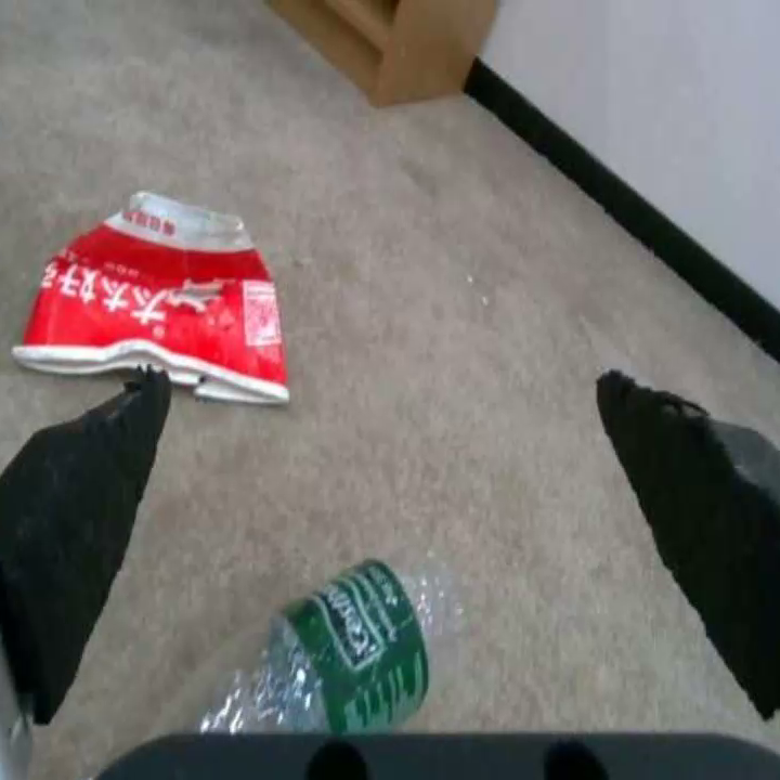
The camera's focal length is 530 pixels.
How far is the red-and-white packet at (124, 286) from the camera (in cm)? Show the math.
Real size ≈ 14.8 cm
Edges: (43, 273), (277, 312)
Apparent size = √((277 − 43)² + (312 − 273)²) = 237 px
Depth = focal length × real size ÷ apparent size = 530 × 14.8 ÷ 237 = 33.1 cm
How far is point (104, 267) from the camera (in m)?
0.34
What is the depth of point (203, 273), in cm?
35.5
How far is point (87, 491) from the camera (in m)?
0.09
